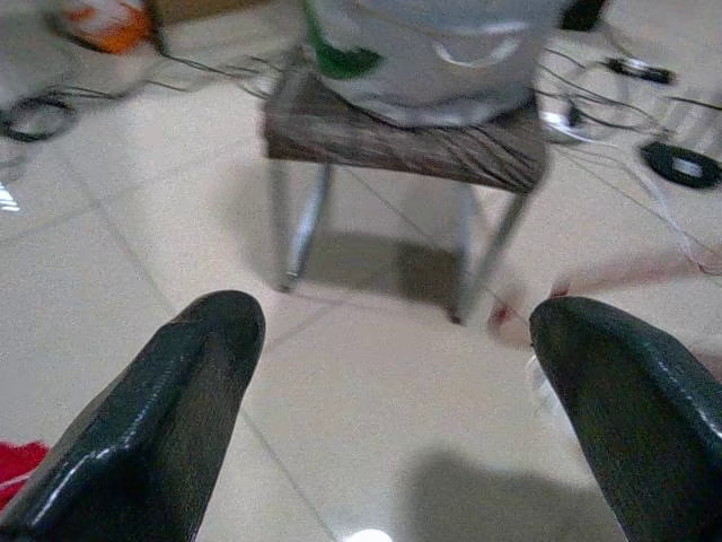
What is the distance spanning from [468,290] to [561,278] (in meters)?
0.308

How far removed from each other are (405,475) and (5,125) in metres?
1.235

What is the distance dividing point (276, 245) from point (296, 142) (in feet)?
0.787

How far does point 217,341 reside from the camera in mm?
77

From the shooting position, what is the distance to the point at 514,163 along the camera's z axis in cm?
60.9

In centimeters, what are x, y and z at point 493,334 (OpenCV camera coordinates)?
(25.8, 12.5, 92.2)

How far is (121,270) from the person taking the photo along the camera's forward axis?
92.3cm

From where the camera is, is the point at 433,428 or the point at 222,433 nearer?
the point at 222,433

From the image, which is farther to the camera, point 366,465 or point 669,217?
point 669,217

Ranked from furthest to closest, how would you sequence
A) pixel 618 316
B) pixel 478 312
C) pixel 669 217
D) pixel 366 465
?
pixel 669 217, pixel 478 312, pixel 366 465, pixel 618 316

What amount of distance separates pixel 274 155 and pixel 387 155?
0.524 ft

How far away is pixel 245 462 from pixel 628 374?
77.1 centimetres

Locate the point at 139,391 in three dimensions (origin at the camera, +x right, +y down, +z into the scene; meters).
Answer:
(-0.031, 0.016, 0.063)

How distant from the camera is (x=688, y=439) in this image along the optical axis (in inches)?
2.38

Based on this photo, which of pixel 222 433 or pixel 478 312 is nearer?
pixel 222 433

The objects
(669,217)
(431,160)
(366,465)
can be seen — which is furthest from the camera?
(669,217)

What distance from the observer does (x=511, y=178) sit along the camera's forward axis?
617mm

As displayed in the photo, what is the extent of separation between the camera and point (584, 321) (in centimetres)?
8.5

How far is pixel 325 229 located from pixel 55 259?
0.553m

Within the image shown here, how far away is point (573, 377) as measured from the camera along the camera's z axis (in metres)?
0.088

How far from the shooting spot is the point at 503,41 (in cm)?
52.8

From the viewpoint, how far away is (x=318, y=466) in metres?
0.752

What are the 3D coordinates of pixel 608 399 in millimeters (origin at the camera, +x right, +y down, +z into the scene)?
(41, 21, 77)
